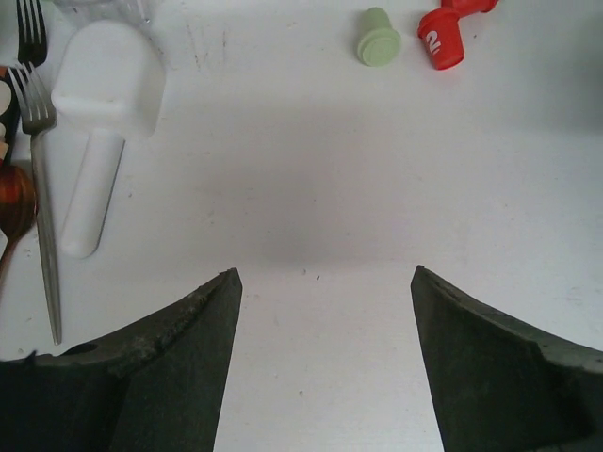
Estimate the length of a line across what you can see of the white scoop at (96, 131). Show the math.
Physical size ~ 17.4 cm
Opposite edges: (60, 244), (130, 27)
Size in the image = sqrt((130 - 60)**2 + (244 - 27)**2) = 228 px
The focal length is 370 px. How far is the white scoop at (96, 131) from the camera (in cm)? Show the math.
Depth = focal length * physical size / size in the image = 370 * 17.4 / 228 = 28.2 cm
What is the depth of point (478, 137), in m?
0.317
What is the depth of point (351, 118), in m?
0.317
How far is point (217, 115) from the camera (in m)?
0.312
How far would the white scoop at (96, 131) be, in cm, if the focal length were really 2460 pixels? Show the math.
Depth = focal length * physical size / size in the image = 2460 * 17.4 / 228 = 187.7 cm
